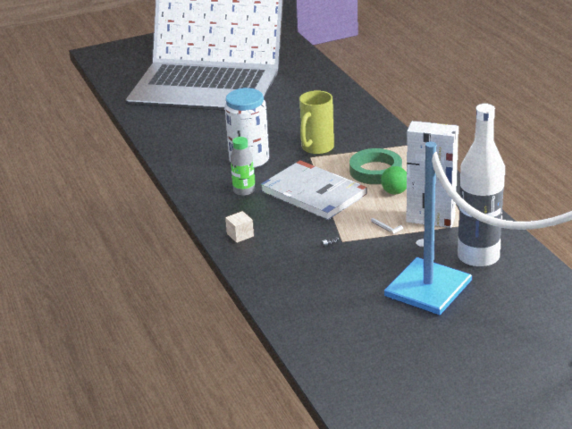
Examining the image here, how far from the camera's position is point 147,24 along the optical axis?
5180 millimetres

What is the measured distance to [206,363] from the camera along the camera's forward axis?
3.158 metres

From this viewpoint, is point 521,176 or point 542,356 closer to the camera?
point 542,356

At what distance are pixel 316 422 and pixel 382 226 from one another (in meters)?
0.530

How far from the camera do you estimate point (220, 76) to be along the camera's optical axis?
279.7 centimetres

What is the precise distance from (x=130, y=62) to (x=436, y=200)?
1.061 m

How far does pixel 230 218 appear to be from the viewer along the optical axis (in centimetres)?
220.6

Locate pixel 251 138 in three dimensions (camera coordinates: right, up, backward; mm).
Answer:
(-71, 156, -2397)

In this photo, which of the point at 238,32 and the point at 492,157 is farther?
the point at 238,32

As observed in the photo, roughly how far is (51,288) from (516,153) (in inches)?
65.56

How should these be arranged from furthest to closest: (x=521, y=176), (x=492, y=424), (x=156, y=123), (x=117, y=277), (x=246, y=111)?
(x=521, y=176) > (x=117, y=277) > (x=156, y=123) > (x=246, y=111) > (x=492, y=424)

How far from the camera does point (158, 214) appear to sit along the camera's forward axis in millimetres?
3816

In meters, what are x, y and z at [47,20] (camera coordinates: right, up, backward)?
(-1.084, 0.884, -5.277)

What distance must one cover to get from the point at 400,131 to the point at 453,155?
426 mm

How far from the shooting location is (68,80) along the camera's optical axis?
15.495 feet

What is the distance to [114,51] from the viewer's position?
2.984 metres

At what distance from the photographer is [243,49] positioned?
283.7cm

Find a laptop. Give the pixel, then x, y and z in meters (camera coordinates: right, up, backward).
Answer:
[210,52], at (-0.186, 0.399, -2.855)
